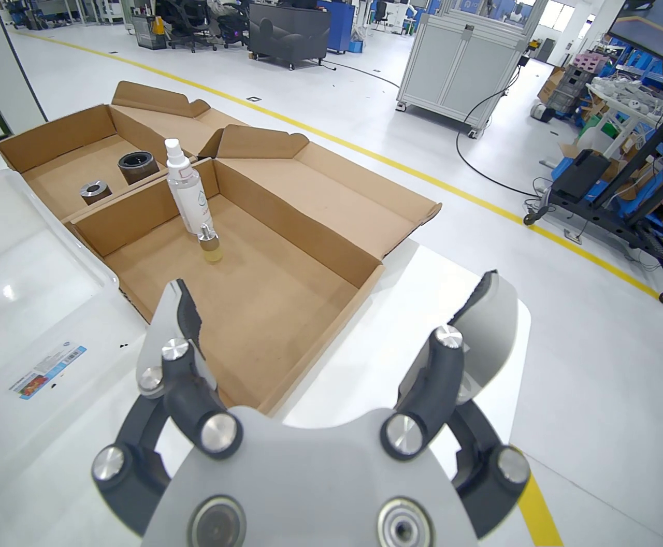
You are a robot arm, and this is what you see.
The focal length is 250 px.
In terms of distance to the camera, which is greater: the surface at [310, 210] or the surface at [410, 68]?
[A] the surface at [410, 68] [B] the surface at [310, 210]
[A]

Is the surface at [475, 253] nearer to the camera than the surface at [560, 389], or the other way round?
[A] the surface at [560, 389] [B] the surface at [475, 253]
[A]

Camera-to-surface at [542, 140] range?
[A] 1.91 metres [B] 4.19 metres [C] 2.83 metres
[C]

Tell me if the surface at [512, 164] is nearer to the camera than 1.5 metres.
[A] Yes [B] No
[B]

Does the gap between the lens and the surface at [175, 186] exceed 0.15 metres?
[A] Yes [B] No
[A]

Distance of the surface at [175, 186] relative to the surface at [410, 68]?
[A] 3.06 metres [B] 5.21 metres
[A]

